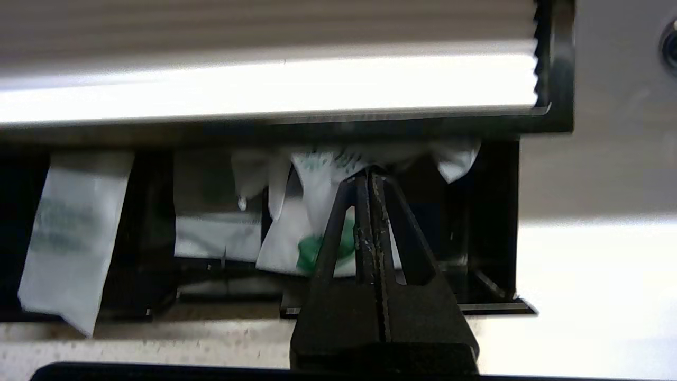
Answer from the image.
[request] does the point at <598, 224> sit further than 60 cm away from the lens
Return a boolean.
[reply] false
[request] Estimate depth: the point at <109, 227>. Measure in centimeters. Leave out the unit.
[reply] 11.6
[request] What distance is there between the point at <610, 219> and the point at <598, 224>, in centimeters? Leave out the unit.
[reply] 1.1
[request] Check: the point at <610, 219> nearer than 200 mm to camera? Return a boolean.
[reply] false
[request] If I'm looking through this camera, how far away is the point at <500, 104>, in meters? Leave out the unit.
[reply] 0.100
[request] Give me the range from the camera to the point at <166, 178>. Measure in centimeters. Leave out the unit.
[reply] 15.4
